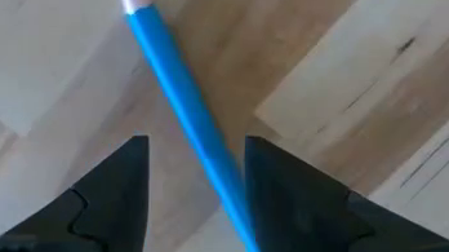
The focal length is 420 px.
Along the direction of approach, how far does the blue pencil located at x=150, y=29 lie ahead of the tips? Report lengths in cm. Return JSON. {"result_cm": 0.8}
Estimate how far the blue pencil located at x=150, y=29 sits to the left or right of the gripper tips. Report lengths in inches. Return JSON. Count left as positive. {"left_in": 0.5}
